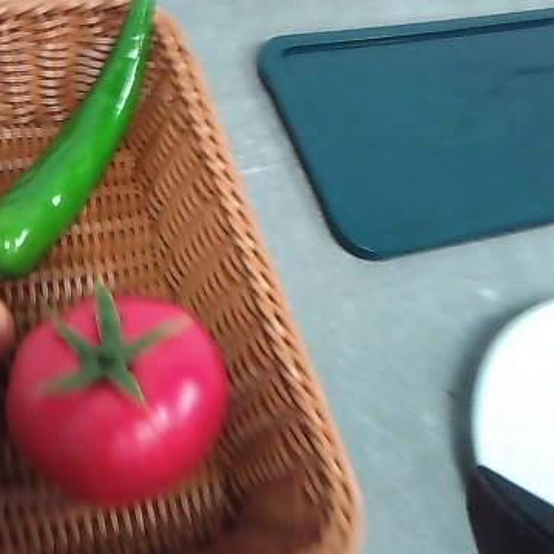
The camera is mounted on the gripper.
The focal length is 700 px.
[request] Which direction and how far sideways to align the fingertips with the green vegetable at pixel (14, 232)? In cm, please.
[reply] 9.6 to the left
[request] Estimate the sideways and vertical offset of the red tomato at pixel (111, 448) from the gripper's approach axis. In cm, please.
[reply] 4.1 to the left and 5.3 down
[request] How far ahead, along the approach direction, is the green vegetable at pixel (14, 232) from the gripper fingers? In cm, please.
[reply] 19.7
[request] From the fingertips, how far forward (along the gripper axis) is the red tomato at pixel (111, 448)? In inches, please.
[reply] 4.0
